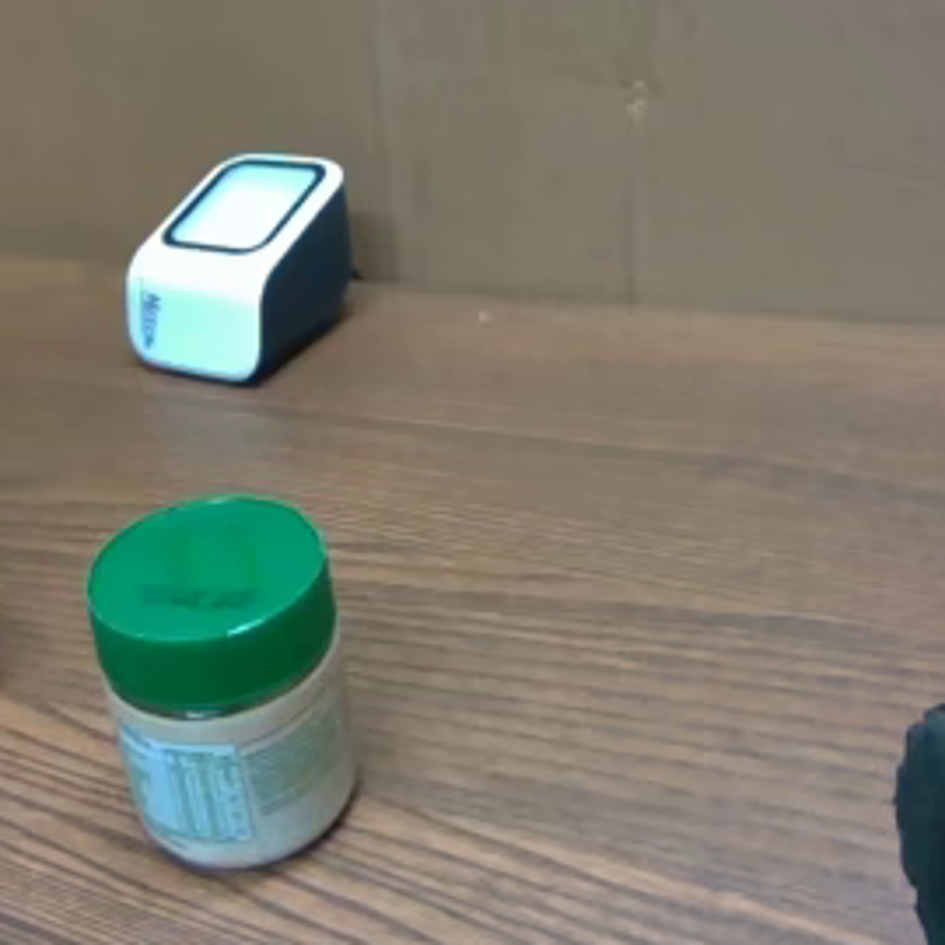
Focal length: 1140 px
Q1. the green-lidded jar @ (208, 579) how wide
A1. approx. 6.2 centimeters

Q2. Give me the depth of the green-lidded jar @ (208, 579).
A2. approx. 30.5 centimeters

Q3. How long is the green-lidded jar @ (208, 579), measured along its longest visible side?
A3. approx. 10.1 centimeters

